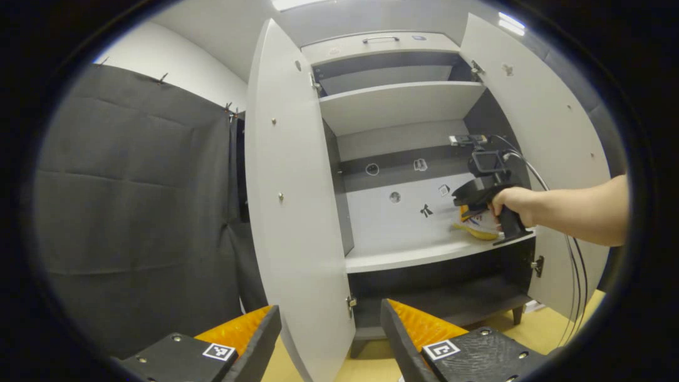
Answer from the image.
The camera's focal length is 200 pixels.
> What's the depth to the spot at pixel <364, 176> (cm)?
About 65.0 centimeters.
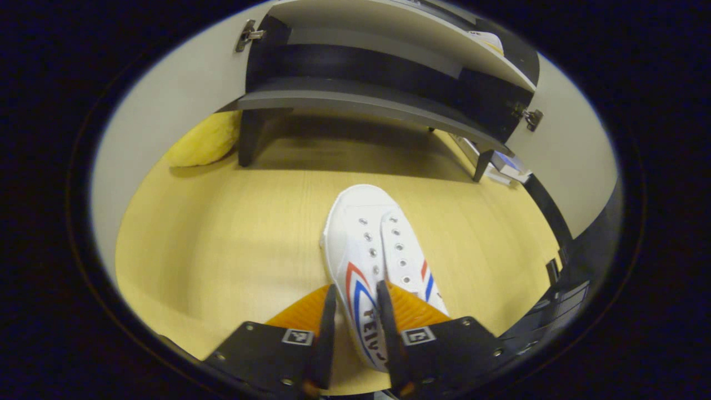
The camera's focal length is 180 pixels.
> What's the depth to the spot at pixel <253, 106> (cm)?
About 15.0 centimeters.
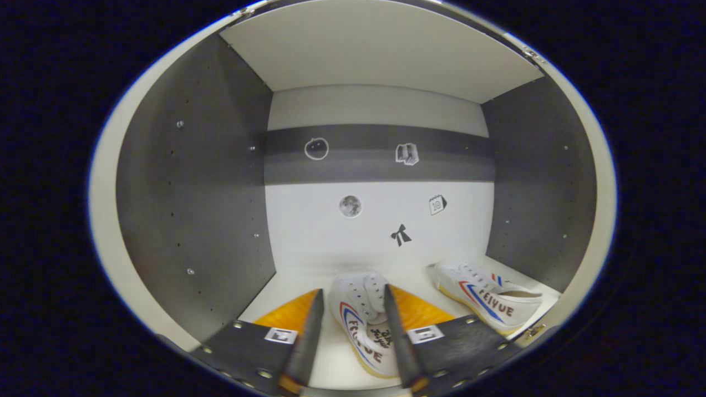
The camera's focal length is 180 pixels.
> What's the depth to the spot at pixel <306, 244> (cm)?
About 35.8 centimeters.
